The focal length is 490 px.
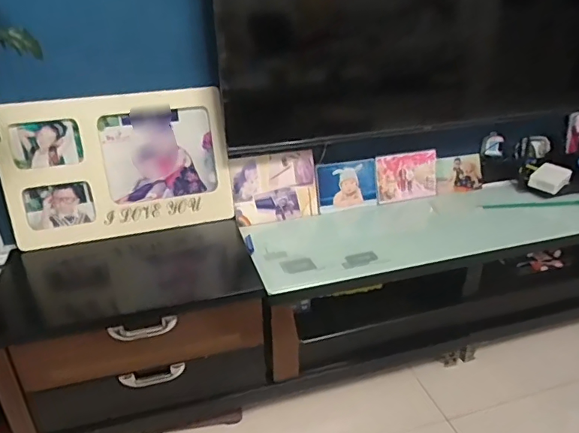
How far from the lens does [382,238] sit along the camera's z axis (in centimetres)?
142.2

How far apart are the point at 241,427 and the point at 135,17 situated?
1.01 m

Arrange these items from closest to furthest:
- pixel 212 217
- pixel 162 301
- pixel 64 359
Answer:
pixel 64 359 < pixel 212 217 < pixel 162 301

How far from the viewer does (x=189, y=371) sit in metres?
1.10

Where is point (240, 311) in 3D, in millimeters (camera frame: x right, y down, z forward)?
(-106, 207, 1062)

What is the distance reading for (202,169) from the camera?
1.26 meters

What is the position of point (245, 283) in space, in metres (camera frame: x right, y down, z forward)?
(-0.122, 0.188, 1.378)

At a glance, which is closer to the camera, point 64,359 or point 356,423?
point 64,359

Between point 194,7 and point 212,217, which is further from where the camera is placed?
point 212,217

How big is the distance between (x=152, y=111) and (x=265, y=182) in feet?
1.09

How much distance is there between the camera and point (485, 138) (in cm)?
138.6

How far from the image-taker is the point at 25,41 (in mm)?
841

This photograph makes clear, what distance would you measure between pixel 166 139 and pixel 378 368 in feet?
2.63

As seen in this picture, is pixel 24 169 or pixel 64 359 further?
pixel 24 169

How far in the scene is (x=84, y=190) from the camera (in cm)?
120.3

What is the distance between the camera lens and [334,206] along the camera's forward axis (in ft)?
4.45

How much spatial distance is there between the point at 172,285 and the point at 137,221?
323mm

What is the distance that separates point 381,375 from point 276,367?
29.7 cm

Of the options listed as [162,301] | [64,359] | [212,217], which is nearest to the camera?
[64,359]

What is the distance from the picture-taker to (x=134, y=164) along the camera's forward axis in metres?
1.22

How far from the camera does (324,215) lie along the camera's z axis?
4.452ft

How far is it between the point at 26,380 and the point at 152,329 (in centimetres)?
26.1

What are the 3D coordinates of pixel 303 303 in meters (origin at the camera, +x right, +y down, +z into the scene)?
(0.034, 0.219, 1.227)
